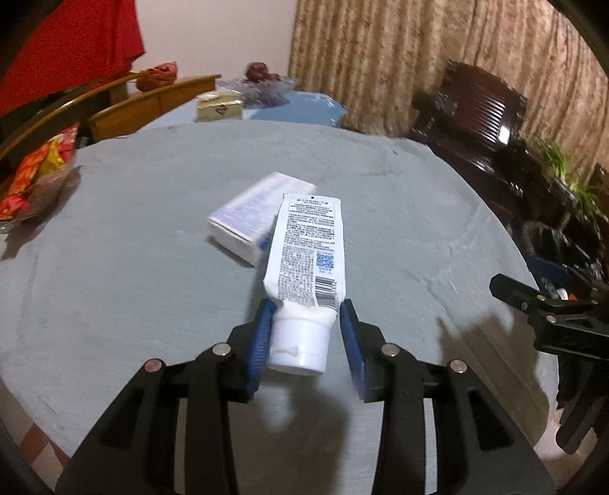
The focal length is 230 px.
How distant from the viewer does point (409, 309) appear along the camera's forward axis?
0.190 meters

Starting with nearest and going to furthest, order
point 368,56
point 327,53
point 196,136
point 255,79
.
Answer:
point 196,136
point 255,79
point 368,56
point 327,53

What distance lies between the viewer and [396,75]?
5.060ft

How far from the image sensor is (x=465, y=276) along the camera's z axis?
21.9 centimetres

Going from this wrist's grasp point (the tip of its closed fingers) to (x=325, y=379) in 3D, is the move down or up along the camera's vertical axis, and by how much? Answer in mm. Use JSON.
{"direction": "down", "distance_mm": 56}

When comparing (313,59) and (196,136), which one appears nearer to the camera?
(196,136)

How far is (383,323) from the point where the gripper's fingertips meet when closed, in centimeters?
8.5

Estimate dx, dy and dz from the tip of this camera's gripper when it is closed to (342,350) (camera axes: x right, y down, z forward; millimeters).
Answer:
(27, 40, 32)

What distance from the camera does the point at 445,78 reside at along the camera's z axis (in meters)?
1.160

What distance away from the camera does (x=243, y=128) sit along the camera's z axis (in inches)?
17.59

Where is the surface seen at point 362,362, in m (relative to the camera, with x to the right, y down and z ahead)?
(0.020, 0.040, 0.075)

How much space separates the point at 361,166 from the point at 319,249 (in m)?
0.269

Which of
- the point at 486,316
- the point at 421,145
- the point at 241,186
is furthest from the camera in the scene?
the point at 421,145

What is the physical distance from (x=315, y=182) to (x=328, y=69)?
7.387 feet

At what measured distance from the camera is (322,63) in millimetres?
1775

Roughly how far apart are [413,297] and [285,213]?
0.455 ft

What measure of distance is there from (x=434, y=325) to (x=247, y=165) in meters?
0.329

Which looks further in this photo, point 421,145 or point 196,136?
point 421,145

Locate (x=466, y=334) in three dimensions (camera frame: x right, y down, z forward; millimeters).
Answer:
(150, 79, 171)

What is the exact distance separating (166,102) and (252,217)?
4.110 ft

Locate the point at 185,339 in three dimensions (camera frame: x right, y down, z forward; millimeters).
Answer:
(-93, 69, 155)

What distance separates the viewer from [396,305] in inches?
7.58

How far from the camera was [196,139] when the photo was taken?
0.408 metres

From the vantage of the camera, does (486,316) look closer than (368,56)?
Yes

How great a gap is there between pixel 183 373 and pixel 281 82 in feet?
2.440

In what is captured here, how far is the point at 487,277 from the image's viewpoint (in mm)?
218

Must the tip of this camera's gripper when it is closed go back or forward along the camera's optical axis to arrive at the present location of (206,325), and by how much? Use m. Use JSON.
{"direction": "forward", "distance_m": 0.035}
